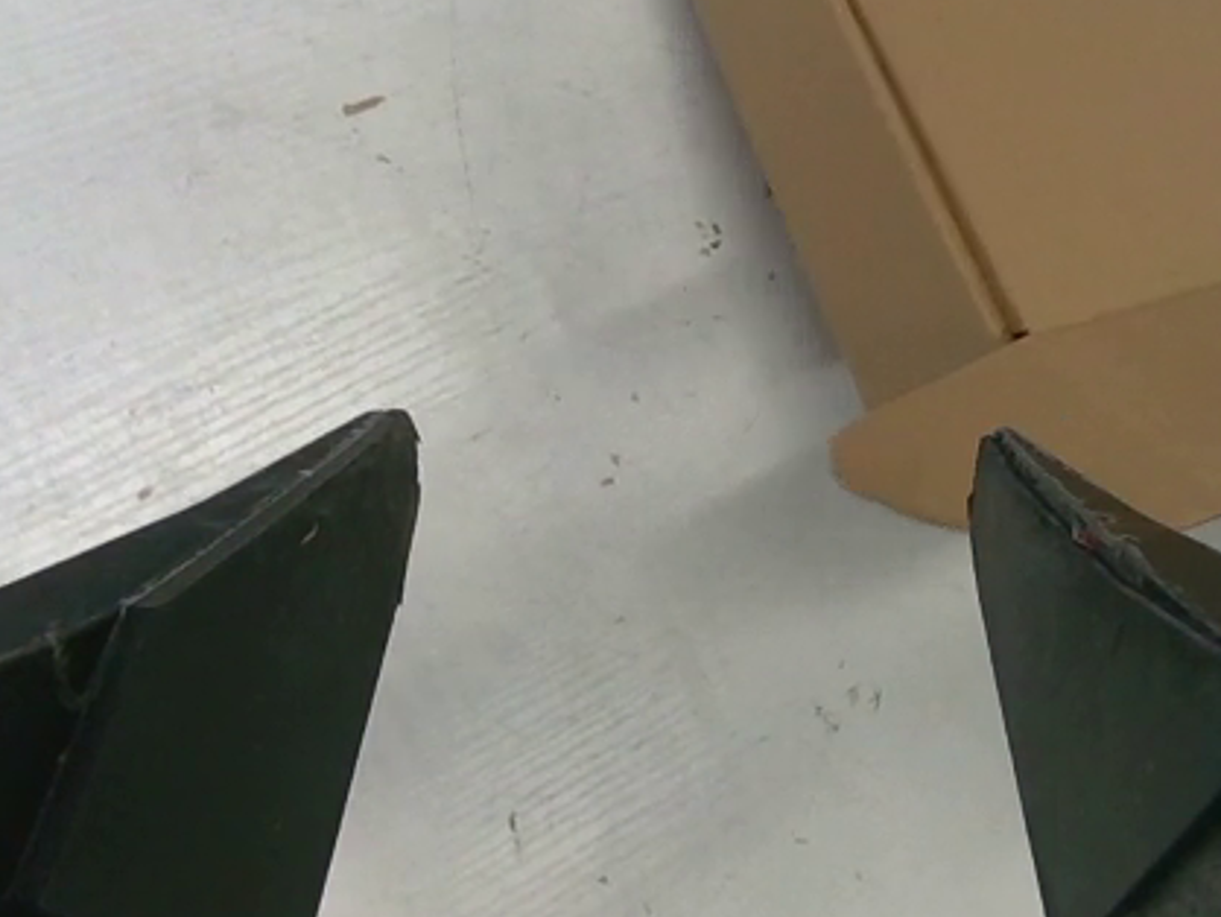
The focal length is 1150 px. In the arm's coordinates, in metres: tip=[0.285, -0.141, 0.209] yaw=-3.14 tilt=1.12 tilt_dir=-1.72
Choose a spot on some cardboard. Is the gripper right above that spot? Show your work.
Cardboard: pixel (1131, 56)
Where the gripper would land: (515, 507)
Error right in the image ≈ 0.132 m
Error up in the image ≈ 0.109 m
Image right, in the arm's axes = (cos(yaw), sin(yaw)) = (cos(-3.14), sin(-3.14)) = (-1.000, -0.002)
Image up, in the arm's axes = (-sin(yaw), cos(yaw)) = (0.002, -1.000)
Move = error right * image right + error up * image up = 0.132 * (-1.000, -0.002) + 0.109 * (0.002, -1.000) = (-0.132, -0.109) m
Goal = tip + move = (0.285, -0.141) + (-0.132, -0.109) = (0.153, -0.250) m
Distance to move = sqrt((-0.132)^2 + (-0.109)^2) = 0.171 m
Lined up (within 0.02 m)? 0.171 >= 0.02, so no
